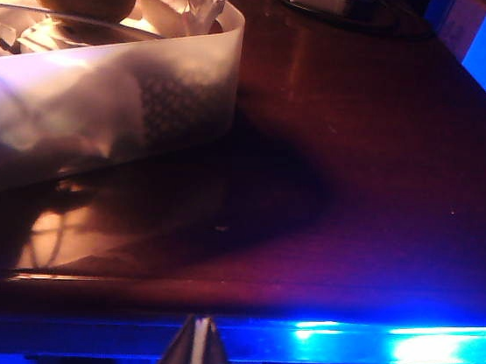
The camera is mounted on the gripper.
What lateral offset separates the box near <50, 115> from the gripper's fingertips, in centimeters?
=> 9.8 centimeters left
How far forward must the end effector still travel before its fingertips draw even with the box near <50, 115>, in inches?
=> ~5.7 inches
